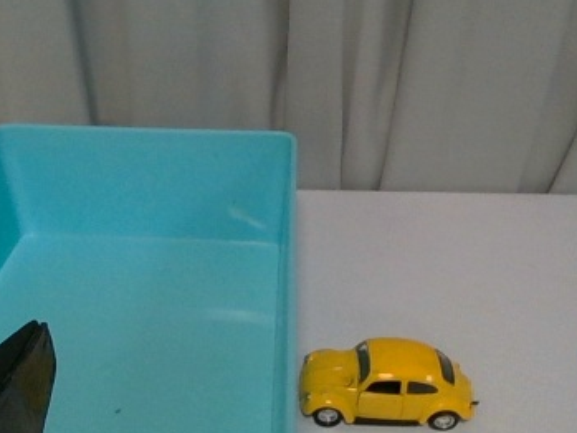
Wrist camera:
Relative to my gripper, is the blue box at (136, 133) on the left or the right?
left
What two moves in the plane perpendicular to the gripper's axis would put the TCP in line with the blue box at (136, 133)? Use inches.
3.8 inches left / 5.9 inches down
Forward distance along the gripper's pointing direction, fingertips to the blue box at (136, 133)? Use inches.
15.2 inches
